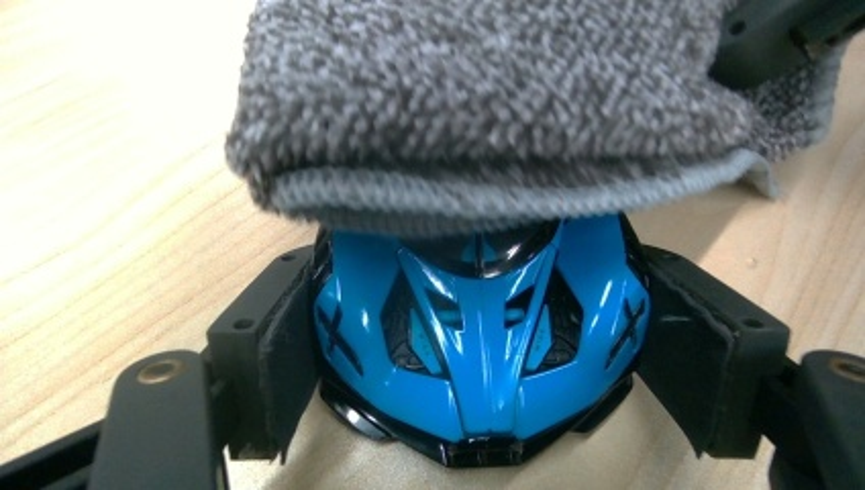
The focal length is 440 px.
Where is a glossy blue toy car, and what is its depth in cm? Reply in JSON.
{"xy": [482, 325], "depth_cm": 7.6}
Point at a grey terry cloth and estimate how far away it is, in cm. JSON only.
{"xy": [443, 117], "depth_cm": 6.8}
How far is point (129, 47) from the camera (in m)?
0.158
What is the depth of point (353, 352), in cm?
7.5
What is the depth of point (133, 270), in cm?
11.4
